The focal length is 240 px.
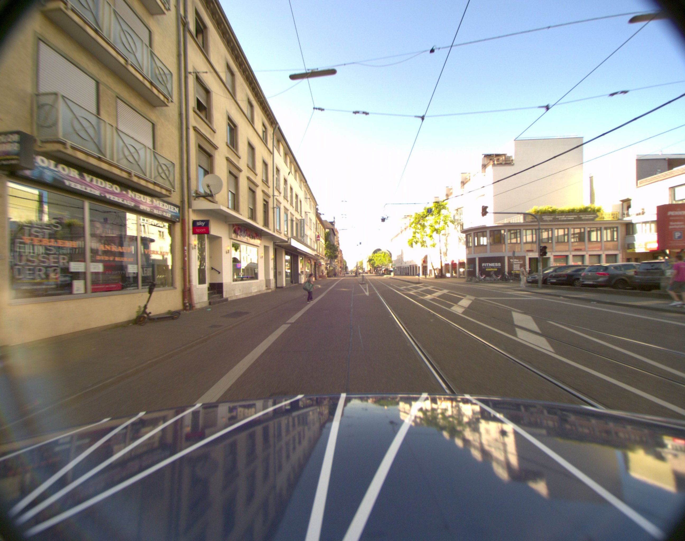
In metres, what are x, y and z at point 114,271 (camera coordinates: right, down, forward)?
(-6.37, -0.05, 6.67)

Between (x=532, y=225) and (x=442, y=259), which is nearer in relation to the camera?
(x=532, y=225)

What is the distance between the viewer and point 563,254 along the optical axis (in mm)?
27112

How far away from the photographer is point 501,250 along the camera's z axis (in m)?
27.4

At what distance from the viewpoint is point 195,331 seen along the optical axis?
6.85 metres

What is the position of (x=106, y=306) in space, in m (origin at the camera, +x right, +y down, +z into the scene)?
(-5.94, 0.84, 6.01)

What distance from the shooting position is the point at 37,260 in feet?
16.6

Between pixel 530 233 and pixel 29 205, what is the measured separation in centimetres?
3625

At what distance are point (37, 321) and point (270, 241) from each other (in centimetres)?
1396

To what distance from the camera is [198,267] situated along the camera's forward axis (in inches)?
377

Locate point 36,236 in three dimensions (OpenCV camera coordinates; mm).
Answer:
(-6463, -779, 5053)

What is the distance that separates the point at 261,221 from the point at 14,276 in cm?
1233

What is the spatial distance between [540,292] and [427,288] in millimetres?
8752

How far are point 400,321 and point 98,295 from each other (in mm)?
8624

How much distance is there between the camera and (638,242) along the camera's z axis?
26.0 meters

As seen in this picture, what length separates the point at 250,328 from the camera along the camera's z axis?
7701 mm

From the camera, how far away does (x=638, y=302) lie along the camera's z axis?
1147cm

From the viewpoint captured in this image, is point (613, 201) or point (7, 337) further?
point (613, 201)

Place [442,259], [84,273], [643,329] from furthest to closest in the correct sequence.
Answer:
[442,259] > [643,329] > [84,273]

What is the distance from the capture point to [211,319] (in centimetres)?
837

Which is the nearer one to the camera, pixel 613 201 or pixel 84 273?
pixel 84 273

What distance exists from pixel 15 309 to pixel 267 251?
1385 centimetres

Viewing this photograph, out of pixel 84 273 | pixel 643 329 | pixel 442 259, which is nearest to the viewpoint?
pixel 84 273
